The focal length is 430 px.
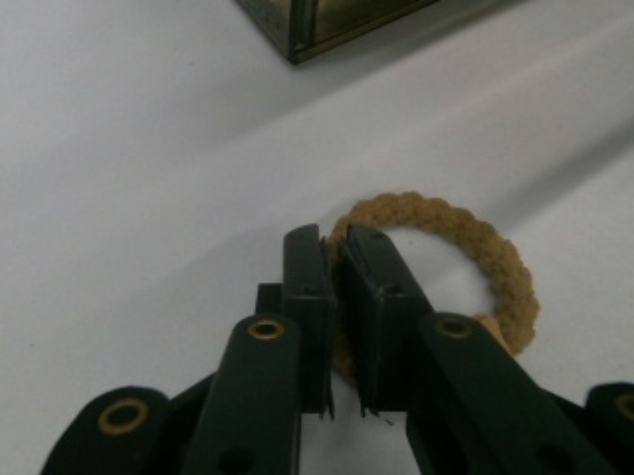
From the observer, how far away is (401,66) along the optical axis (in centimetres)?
15.1

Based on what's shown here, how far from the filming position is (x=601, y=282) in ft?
0.408

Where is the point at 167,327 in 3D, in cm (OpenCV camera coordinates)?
(-3.8, 2.3, 10.7)

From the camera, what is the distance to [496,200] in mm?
132

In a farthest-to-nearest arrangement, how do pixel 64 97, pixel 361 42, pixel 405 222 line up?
pixel 361 42 > pixel 64 97 > pixel 405 222

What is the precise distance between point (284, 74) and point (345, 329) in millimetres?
93

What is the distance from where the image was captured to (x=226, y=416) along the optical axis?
53 mm

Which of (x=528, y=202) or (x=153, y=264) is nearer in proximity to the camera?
(x=153, y=264)

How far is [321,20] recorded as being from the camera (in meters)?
0.135

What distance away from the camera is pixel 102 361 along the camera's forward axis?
4.00 inches

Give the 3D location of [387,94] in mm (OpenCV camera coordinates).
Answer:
(23, -48, 145)

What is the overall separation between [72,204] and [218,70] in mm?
64

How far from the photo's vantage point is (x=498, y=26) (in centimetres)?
16.4

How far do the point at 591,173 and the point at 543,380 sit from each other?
6.9 centimetres

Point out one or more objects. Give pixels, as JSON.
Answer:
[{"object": "ring", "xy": [462, 258]}]

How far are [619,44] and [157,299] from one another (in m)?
0.185

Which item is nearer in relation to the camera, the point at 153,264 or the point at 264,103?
the point at 153,264

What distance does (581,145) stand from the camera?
0.473ft
